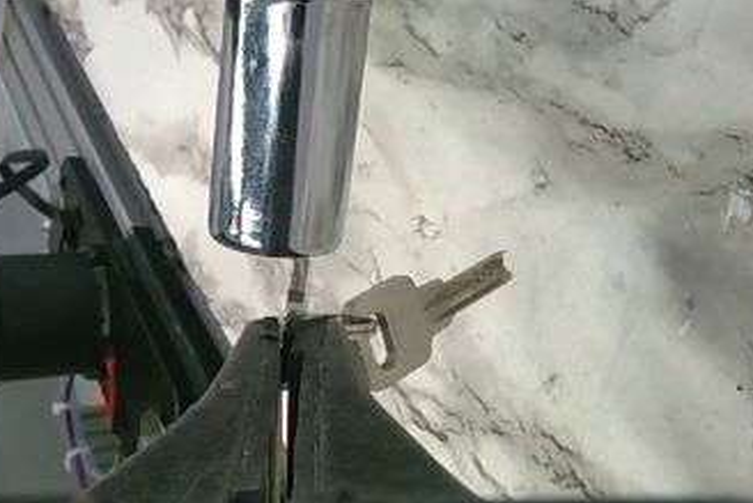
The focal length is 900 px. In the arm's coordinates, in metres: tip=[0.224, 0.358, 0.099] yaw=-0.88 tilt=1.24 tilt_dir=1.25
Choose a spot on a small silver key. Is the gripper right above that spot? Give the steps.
Small silver key: at (402, 313)
Going straight down, the gripper lands at: (385, 335)
Error right in the picture ~ 0.003 m
Error up in the picture ~ 0.004 m
Picture right, in the arm's axes = (cos(yaw), sin(yaw)) = (cos(-0.88), sin(-0.88)) = (0.637, -0.771)
Picture up, in the arm's axes = (-sin(yaw), cos(yaw)) = (0.771, 0.637)
Move = error right * picture right + error up * picture up = 0.003 * (0.637, -0.771) + 0.004 * (0.771, 0.637) = (0.005, 0.000) m
Target = tip + move = (0.224, 0.358) + (0.005, 0.000) = (0.229, 0.358) m
Length of the move = sqrt(0.005**2 + 0.000**2) = 0.005 m
Lined up (within 0.02 m)? 0.005 < 0.02, so yes
